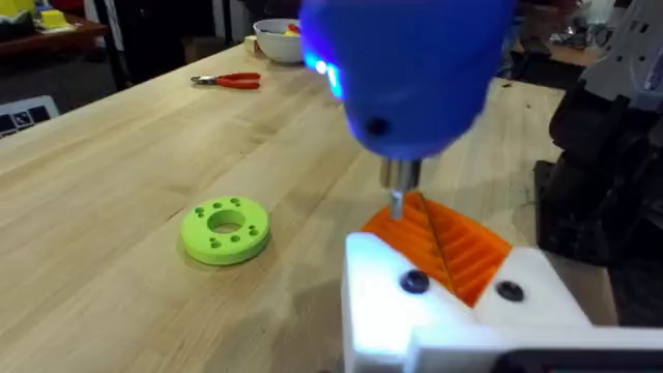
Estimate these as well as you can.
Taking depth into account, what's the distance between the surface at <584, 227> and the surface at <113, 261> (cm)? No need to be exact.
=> approx. 49cm
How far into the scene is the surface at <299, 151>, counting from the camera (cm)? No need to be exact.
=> approx. 55cm
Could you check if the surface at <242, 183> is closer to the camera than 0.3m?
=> no
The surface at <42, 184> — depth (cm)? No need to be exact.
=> approx. 45cm
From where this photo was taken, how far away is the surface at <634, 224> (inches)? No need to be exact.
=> approx. 15in
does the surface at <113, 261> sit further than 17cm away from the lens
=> yes
